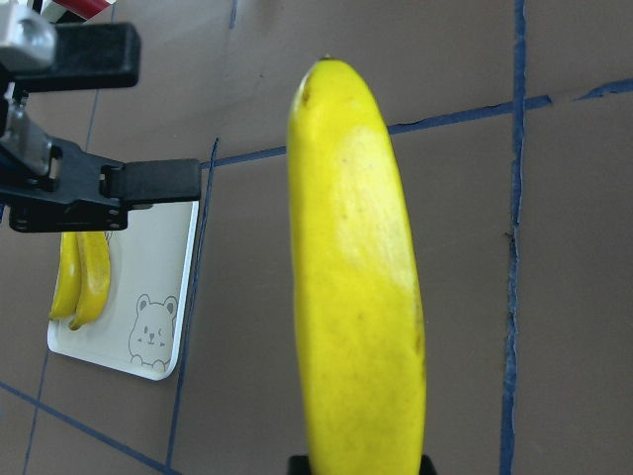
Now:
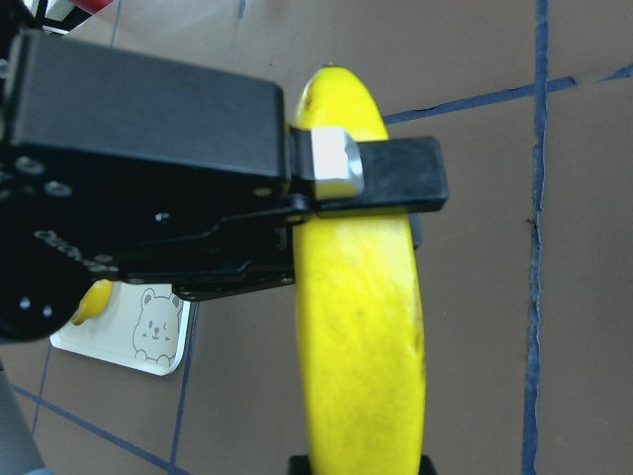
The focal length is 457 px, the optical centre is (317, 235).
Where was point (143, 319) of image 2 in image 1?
[139, 324]
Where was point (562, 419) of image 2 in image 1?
[537, 425]
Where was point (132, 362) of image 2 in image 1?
[128, 367]
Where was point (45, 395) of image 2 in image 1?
[44, 398]
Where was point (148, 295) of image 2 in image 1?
[143, 301]
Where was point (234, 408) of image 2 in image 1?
[228, 412]
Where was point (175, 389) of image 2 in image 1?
[170, 394]
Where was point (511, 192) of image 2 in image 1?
[491, 206]
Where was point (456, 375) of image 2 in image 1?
[438, 383]
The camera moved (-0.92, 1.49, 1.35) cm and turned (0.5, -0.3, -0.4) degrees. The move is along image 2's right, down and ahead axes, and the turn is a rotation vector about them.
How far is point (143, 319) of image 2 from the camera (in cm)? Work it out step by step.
Match in image 1: (139, 324)
Lens distortion: small
Without the rotation = (139, 324) rotated by (-0.5, 0.3, 0.4) degrees = (141, 327)
Parallax in y = 327 - 319 = 8 px, too small to triangulate
Estimated depth: about 64.6 cm
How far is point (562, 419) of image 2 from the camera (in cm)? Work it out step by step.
Match in image 1: (537, 425)
Lens distortion: small
Without the rotation = (537, 425) rotated by (-0.5, 0.3, 0.4) degrees = (539, 432)
Parallax in x = 539 - 562 = -23 px
Pixels from centre = 539 - 317 = 222 px
Depth = (focal length * move right - pixels from centre * move ahead) / parallax = (457 * (-0.92) - 222 * 1.35) / (-23) = (-420.44 - 299.7) / (-23) = -720.14 / (-23) = 31.3 cm
